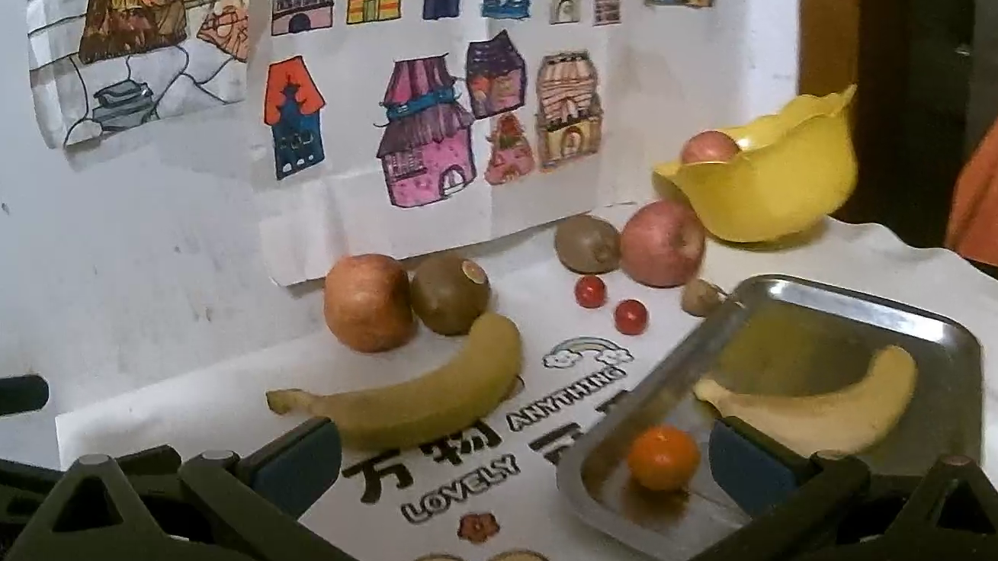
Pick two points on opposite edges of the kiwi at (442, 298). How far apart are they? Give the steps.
Actual span ≈ 5.4 cm
Edge pixels: (424, 321), (473, 261)
Apparent span = √((473 − 424)² + (321 − 261)²) = 77 px
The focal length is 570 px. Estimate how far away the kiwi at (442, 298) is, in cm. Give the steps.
Depth = focal length × actual span / apparent span = 570 × 5.4 / 77 = 40.0 cm
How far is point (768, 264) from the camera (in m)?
0.504
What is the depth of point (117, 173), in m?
0.291
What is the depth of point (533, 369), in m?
0.367
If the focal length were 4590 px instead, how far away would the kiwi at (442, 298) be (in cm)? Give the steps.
Depth = focal length × actual span / apparent span = 4590 × 5.4 / 77 = 321.9 cm
